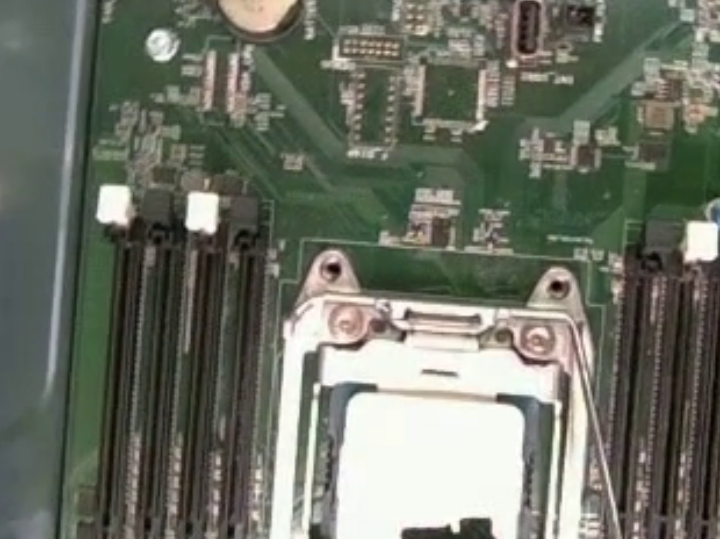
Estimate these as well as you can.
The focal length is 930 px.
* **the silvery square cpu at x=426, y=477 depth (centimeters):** 22.2
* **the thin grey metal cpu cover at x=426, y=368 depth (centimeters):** 22.2
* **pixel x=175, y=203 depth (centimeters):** 21.9
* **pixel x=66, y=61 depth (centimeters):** 21.7
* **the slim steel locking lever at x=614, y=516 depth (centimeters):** 22.7
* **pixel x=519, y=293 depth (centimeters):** 22.6
